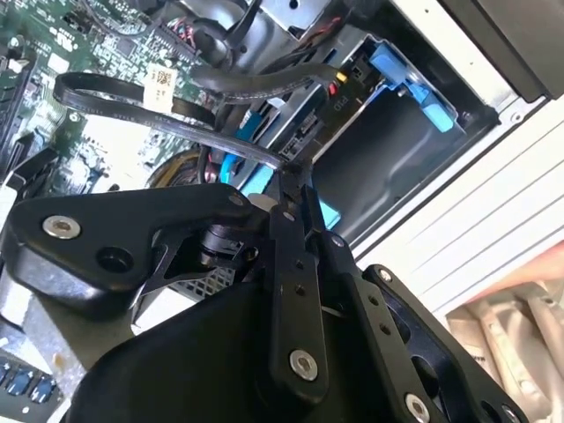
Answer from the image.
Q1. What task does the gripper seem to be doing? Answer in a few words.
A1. Handling a cable inside a computer

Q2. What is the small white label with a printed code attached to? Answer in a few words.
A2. A black cable

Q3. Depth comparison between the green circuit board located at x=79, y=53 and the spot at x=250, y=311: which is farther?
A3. green circuit board located at x=79, y=53

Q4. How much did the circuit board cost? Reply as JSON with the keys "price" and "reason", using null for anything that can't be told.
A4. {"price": null, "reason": "The photo doesn't show what the circuit board cost."}

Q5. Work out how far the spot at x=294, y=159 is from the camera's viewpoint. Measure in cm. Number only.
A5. 17.5

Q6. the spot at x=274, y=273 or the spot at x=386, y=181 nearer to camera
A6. spot at x=274, y=273

